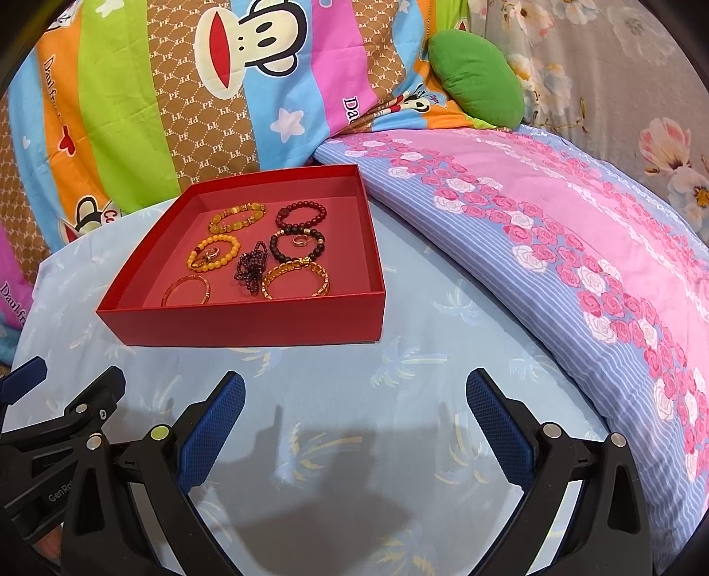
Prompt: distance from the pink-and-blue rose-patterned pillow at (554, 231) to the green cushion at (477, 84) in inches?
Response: approximately 21.8 inches

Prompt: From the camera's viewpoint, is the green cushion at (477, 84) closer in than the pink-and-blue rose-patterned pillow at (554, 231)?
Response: no

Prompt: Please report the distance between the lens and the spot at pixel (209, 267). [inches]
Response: approximately 10.0 inches

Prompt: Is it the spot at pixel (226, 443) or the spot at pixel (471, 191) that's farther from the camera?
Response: the spot at pixel (471, 191)

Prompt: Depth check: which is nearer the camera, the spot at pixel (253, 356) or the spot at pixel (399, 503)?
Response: the spot at pixel (399, 503)

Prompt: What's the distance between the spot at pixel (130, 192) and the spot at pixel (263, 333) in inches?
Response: approximately 15.7 inches

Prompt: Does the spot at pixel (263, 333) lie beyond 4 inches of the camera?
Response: yes

